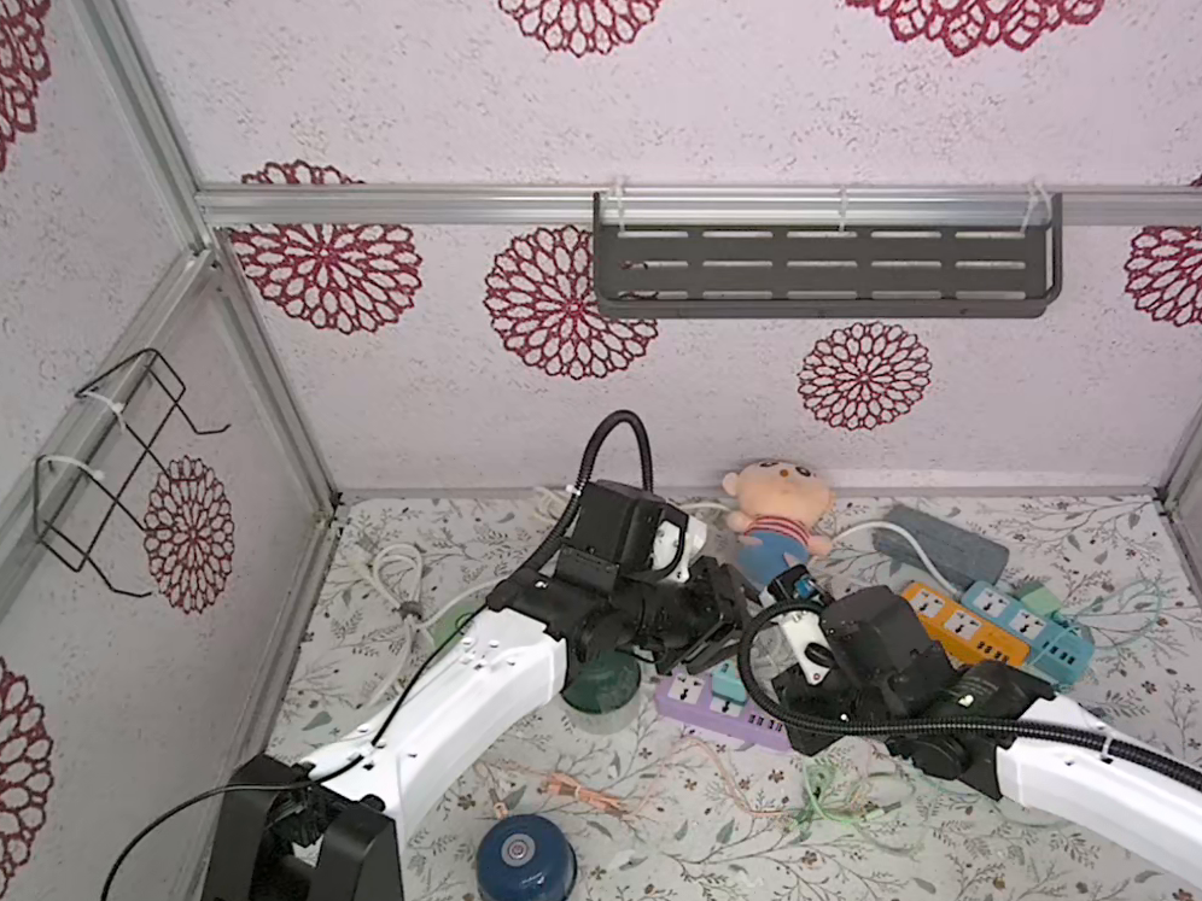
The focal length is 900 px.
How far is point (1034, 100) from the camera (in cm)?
88.6
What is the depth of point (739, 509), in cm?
115.5
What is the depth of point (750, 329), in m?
1.10
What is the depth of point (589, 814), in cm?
94.0
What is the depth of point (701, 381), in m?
1.15
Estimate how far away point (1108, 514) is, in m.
1.22
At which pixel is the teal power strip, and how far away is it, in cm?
(1061, 650), 104.3 cm
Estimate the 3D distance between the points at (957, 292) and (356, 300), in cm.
68.2
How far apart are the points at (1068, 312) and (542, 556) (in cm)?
74.4
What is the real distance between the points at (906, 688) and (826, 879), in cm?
35.9
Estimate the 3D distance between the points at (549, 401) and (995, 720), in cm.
77.5
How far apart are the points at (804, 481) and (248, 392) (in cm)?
69.4
